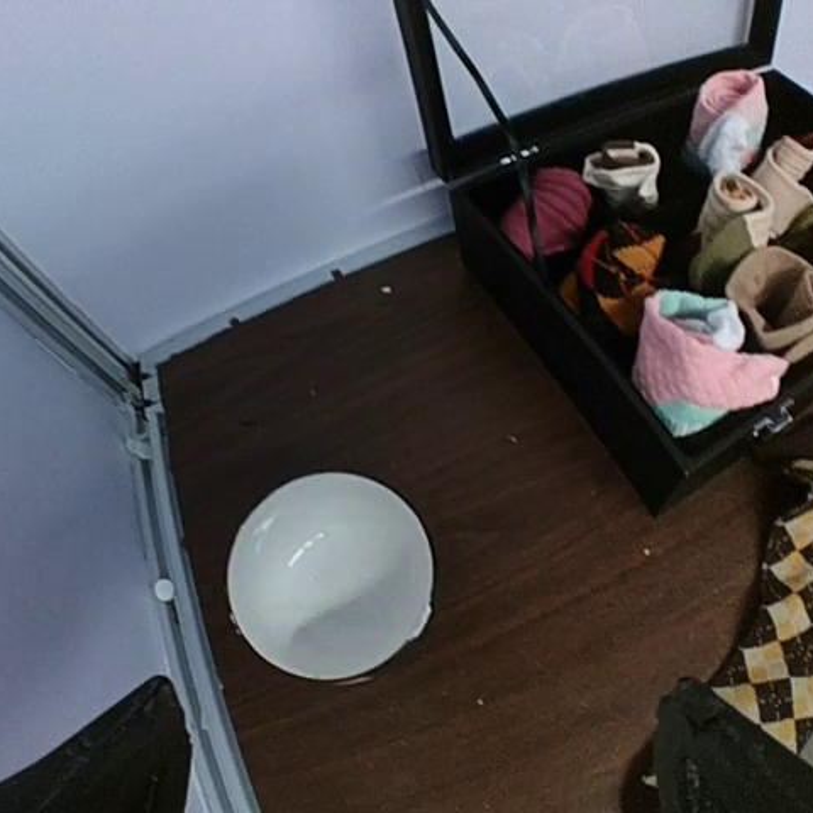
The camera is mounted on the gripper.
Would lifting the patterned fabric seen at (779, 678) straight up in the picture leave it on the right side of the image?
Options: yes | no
yes

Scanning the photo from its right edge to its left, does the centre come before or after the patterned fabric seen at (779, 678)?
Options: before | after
after

